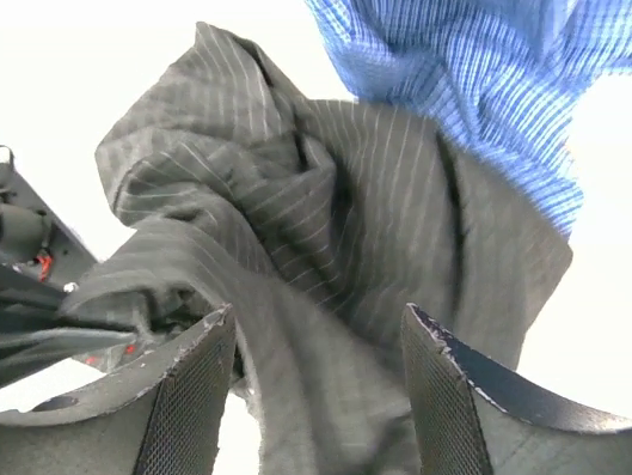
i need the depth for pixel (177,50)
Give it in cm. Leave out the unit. 51.2
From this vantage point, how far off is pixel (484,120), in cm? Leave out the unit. 37.9
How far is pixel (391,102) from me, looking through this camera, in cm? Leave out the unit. 39.7
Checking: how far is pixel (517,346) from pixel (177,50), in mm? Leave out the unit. 445
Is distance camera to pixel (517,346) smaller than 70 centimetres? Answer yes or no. Yes.
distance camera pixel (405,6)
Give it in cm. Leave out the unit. 37.0
